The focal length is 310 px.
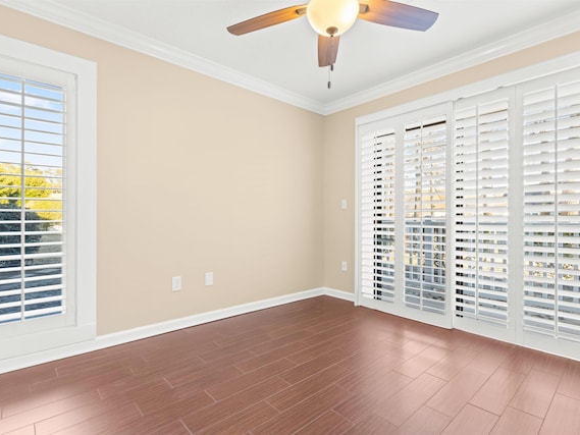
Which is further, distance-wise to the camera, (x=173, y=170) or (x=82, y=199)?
(x=173, y=170)

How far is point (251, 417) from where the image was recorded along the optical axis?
1711 millimetres

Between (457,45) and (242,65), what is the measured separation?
2.10 m

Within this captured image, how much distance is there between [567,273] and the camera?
2.27 m

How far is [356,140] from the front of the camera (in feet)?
12.9

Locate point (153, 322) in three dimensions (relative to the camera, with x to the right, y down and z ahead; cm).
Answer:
(-127, 98, 291)

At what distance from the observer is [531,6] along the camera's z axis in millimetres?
2202

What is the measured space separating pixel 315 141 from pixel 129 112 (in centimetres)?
239

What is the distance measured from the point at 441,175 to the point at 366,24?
5.20ft

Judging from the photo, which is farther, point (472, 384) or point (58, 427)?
point (472, 384)

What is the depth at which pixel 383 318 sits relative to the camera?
11.0 ft

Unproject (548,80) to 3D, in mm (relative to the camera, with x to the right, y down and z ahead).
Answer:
(2127, -1121, 2416)

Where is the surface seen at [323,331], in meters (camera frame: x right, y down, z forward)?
(0.33, 1.12, 2.97)

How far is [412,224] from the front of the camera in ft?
10.8

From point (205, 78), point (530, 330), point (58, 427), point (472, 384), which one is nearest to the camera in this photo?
point (58, 427)

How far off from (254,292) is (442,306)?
81.5 inches

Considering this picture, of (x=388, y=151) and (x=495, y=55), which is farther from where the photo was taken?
(x=388, y=151)

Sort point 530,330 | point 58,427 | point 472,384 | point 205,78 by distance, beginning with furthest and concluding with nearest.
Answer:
1. point 205,78
2. point 530,330
3. point 472,384
4. point 58,427

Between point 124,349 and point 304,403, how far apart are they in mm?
1654

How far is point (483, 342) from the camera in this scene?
264 cm

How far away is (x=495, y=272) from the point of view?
2655 millimetres

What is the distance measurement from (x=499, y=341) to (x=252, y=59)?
11.6 ft

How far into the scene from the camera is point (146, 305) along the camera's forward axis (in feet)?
9.40
